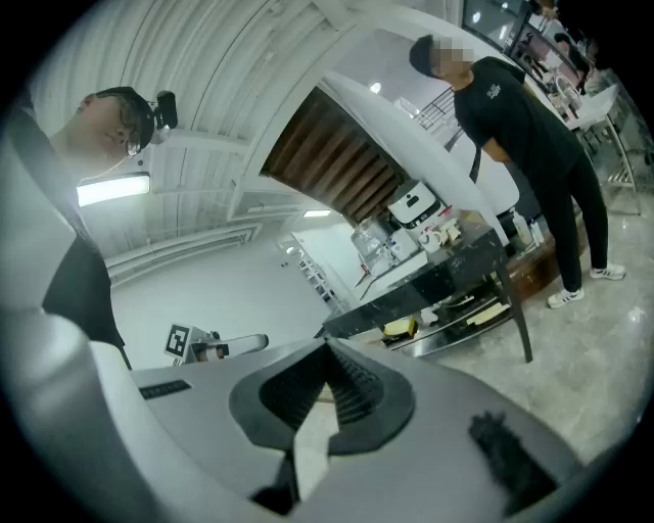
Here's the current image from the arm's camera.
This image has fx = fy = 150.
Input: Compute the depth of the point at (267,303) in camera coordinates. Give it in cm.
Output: It's 238.8 centimeters away.
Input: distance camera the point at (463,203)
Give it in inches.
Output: It's roughly 41.5 inches from the lens.
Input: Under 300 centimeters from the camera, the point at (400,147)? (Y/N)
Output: Y
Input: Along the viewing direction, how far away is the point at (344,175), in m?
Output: 2.342 meters.
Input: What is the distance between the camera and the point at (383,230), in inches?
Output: Its depth is about 81.8 inches.
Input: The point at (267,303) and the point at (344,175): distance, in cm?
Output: Straight line: 247.5 centimeters.
